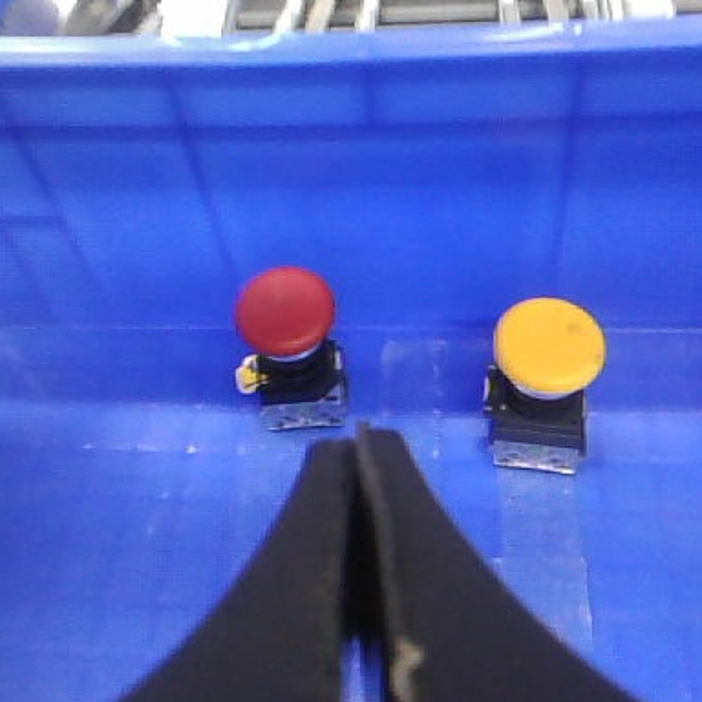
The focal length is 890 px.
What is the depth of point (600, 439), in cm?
36.2
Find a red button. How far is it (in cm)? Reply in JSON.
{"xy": [286, 304], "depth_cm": 32.8}
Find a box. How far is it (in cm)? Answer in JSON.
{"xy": [22, 474], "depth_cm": 37.7}
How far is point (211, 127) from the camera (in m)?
0.314
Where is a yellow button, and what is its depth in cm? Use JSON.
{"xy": [551, 342], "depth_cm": 30.7}
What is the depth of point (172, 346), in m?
0.408
